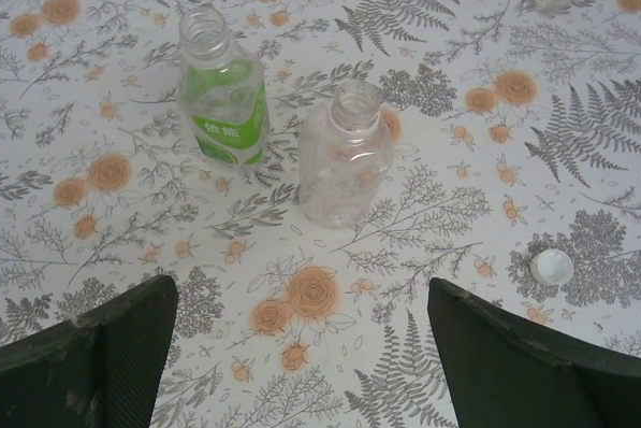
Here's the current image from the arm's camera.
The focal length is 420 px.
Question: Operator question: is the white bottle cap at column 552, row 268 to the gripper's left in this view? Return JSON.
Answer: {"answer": false}

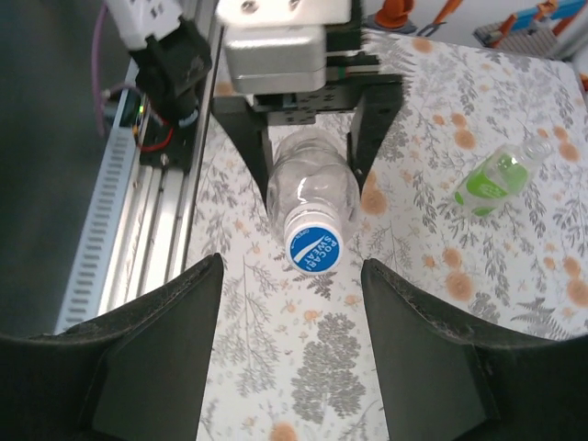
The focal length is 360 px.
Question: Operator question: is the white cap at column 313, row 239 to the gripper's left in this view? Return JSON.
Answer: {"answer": false}

